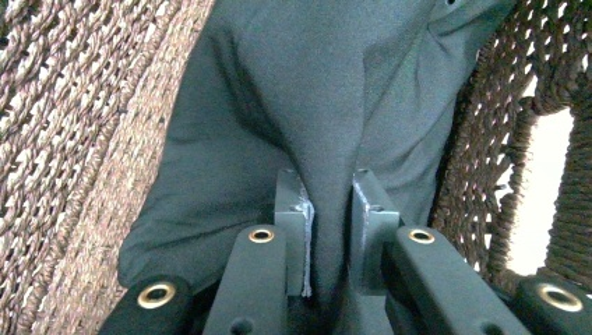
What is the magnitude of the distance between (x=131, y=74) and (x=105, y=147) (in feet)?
0.190

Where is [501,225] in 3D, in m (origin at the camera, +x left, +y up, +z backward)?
(-0.101, -0.028, -0.147)

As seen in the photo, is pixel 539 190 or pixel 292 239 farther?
pixel 539 190

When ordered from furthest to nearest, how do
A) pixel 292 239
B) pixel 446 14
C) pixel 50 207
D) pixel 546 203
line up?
pixel 50 207 → pixel 446 14 → pixel 546 203 → pixel 292 239

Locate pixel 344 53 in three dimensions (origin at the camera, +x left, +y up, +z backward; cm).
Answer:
(-1.3, 3.1, -8.2)

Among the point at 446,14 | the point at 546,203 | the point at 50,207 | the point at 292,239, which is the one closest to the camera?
the point at 292,239

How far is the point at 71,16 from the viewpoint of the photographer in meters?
0.166

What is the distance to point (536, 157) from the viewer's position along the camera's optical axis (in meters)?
0.143

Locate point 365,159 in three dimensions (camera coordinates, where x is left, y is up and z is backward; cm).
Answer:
(-3.8, 0.4, -16.6)

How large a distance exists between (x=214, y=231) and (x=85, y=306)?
12.4 cm

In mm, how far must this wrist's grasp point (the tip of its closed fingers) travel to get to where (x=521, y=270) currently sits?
92

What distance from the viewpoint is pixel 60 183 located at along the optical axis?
197 mm

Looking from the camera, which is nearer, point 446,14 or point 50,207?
point 446,14

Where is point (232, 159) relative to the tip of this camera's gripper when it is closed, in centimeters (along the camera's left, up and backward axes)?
(4.4, 1.2, -5.0)

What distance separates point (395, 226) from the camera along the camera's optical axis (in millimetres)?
77

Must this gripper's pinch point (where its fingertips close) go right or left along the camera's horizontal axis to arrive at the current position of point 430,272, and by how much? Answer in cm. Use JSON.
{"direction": "right", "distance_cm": 1.7}

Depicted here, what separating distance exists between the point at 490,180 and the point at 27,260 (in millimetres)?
280

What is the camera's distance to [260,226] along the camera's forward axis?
77 mm

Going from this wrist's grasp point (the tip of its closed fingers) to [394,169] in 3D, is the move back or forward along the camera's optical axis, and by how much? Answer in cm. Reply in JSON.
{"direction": "forward", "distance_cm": 5.8}

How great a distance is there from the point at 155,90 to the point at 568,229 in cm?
25.4

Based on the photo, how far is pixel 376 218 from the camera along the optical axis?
76 millimetres

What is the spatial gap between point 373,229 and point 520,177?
115mm

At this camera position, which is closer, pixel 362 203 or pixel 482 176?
pixel 362 203

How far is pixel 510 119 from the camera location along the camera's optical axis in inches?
6.53

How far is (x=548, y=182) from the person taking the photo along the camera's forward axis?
5.14 inches

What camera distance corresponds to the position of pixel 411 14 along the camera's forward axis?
0.088m
